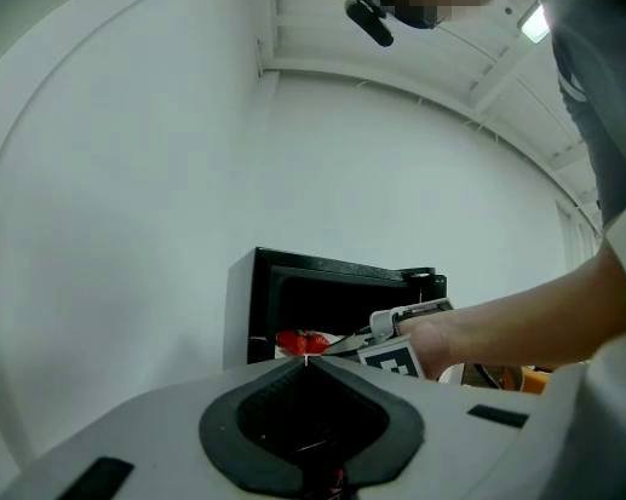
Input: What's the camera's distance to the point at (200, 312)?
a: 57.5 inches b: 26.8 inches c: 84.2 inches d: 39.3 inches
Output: b: 26.8 inches
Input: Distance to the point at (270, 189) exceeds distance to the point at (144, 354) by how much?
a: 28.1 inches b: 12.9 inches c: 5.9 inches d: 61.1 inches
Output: a: 28.1 inches
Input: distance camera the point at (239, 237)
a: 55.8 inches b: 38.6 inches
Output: b: 38.6 inches
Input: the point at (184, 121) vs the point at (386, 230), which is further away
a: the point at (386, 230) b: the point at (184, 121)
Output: a: the point at (386, 230)
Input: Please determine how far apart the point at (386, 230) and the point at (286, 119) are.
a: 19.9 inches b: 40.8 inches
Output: b: 40.8 inches
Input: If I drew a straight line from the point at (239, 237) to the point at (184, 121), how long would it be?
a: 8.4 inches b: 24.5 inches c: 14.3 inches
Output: b: 24.5 inches
